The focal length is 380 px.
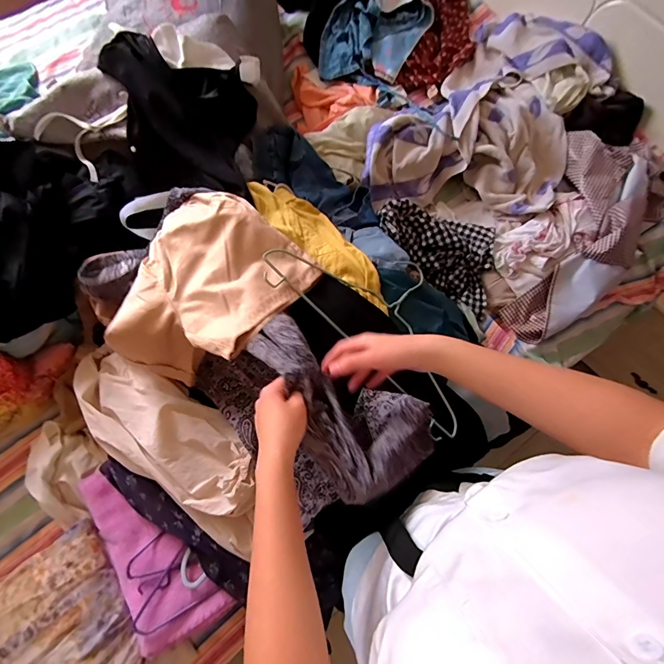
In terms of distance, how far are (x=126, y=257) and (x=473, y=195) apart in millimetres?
827

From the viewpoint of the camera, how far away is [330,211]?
79.8 cm

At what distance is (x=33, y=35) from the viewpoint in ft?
3.575

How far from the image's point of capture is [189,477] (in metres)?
0.627

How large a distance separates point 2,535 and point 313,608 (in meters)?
0.761

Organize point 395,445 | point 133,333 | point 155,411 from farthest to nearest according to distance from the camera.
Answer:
1. point 155,411
2. point 133,333
3. point 395,445

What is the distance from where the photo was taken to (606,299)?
3.007 feet

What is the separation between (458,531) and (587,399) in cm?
19.2

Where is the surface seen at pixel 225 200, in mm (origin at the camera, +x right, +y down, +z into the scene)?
(-186, -227, 653)

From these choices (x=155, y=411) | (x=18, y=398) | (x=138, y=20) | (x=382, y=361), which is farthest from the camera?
(x=138, y=20)

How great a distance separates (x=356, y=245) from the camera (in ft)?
2.388

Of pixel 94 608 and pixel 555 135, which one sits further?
pixel 555 135

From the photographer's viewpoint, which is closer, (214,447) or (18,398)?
(214,447)

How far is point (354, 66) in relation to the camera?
40.89 inches

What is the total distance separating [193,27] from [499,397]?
88.5 centimetres

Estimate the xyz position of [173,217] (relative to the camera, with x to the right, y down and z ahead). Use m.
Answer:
(-0.288, -0.206, 0.677)

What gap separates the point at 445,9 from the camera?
1106mm

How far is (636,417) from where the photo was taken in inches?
13.61

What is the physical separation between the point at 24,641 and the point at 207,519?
0.335 metres

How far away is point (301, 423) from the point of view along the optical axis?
0.445 m

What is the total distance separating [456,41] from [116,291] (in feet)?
3.698

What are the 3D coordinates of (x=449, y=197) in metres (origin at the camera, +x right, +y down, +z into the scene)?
(0.321, -0.368, 1.059)

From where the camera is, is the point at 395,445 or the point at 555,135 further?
the point at 555,135
